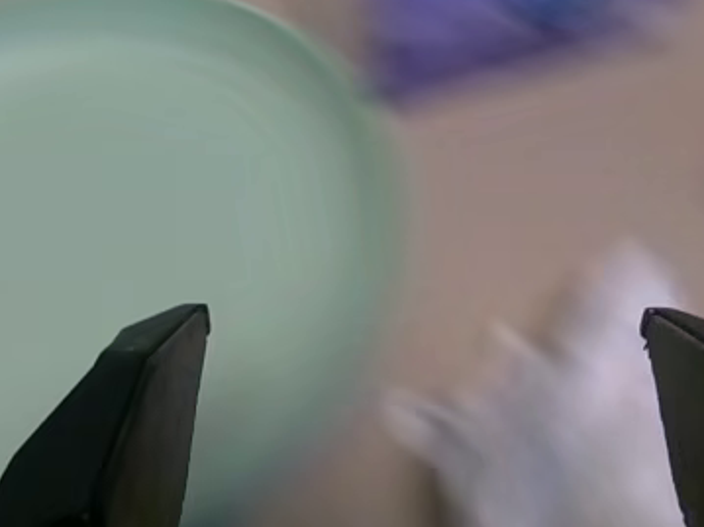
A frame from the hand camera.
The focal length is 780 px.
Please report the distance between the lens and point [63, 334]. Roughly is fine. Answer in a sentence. I'd say 8 in.
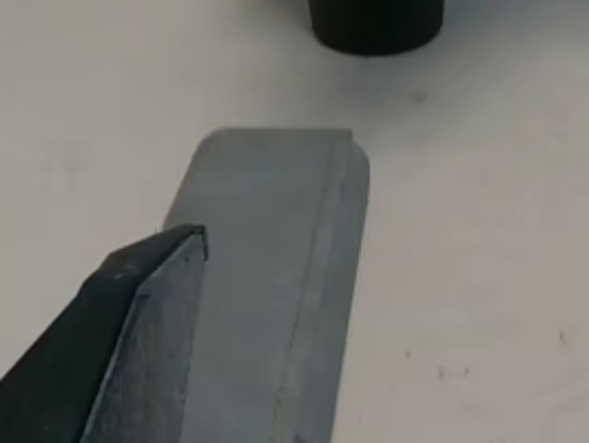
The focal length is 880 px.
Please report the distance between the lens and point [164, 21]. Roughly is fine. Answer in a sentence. I'd say 16 in.
